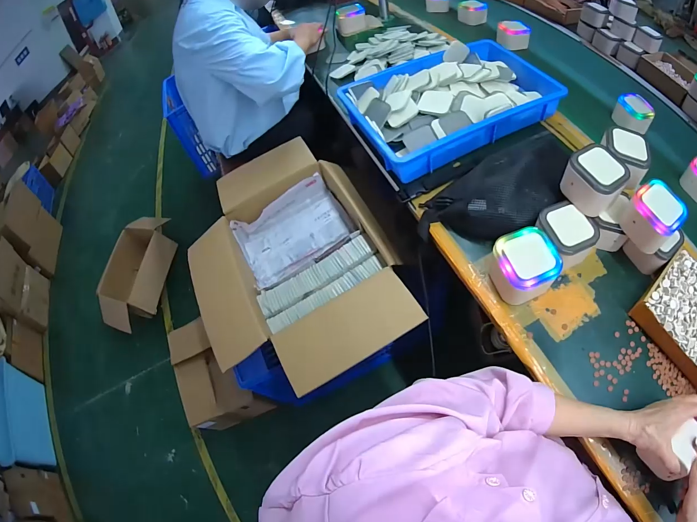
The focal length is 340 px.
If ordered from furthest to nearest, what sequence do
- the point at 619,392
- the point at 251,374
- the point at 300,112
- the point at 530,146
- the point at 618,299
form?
1. the point at 300,112
2. the point at 251,374
3. the point at 530,146
4. the point at 618,299
5. the point at 619,392

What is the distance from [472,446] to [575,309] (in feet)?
1.112

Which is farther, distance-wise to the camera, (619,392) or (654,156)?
(654,156)

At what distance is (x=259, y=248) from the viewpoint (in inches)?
36.30

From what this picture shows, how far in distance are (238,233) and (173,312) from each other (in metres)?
0.811

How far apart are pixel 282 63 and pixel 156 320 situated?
1247 mm

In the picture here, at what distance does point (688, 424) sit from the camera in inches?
8.83

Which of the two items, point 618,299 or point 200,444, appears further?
point 200,444

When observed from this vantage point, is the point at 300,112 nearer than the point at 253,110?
No

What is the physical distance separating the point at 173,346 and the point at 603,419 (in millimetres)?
1268

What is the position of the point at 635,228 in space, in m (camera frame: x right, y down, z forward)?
(0.414, -0.042, 0.369)

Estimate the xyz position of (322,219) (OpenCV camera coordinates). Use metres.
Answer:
(-0.073, -0.112, 0.934)

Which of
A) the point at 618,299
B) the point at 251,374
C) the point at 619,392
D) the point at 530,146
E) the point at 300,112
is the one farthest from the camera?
the point at 300,112

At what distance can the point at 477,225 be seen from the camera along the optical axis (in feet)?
1.666

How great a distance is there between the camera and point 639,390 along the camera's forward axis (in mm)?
343

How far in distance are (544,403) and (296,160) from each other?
2.693 feet

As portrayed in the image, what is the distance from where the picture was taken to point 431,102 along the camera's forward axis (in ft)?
1.990

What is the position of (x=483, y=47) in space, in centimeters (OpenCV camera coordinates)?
(31.5, -54.5, 69.6)

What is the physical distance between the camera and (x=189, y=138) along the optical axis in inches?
49.65

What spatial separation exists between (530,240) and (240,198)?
0.720 metres

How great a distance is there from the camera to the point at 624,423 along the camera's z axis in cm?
27.3

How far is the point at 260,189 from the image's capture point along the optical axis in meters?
0.890

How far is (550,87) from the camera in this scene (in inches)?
22.63
